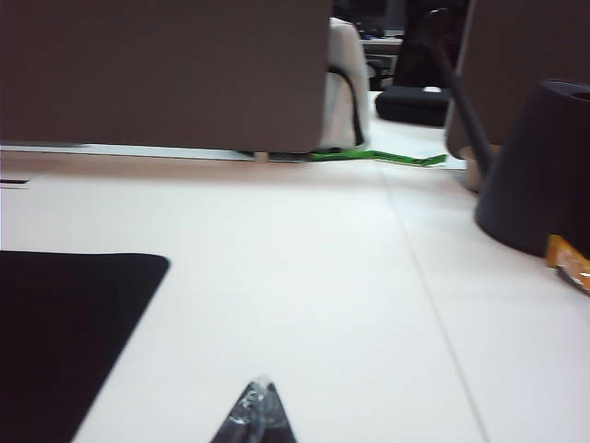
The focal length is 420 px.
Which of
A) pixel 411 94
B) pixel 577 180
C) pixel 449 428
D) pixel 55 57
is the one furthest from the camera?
pixel 411 94

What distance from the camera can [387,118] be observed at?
102.5 centimetres

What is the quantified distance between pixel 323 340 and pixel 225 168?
412 millimetres

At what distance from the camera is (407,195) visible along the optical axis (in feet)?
1.995

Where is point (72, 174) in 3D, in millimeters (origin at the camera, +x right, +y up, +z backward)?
(-342, 68, -632)

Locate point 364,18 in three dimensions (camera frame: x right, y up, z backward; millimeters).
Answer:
(584, 1828, -3828)

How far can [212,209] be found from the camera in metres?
0.541

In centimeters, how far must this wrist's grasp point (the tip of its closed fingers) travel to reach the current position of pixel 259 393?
20.1

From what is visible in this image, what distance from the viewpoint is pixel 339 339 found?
1.107 ft

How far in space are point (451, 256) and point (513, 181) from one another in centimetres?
11.2

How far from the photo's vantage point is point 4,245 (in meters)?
0.446

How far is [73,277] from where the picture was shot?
0.394 m

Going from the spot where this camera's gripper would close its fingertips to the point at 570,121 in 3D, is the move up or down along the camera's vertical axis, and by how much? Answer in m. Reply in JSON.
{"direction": "up", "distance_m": 0.136}

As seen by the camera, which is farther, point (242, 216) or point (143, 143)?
point (143, 143)

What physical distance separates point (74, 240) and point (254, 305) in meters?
0.232

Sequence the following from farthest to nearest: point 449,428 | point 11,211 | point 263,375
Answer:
point 11,211 > point 263,375 > point 449,428

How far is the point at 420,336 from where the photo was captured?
1.129ft

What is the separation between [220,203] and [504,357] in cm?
37.5

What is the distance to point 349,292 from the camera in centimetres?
39.4

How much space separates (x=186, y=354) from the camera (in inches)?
12.48

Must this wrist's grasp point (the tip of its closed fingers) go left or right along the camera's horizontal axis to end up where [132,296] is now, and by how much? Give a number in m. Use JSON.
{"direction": "left", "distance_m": 0.139}

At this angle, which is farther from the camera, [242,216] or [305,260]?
[242,216]

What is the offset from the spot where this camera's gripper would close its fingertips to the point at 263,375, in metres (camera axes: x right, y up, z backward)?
(-0.018, -0.074, -0.207)

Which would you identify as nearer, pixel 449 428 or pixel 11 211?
pixel 449 428

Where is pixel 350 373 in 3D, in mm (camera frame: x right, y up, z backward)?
(37, -112, -307)

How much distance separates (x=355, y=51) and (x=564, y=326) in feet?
1.727

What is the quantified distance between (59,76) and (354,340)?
611mm
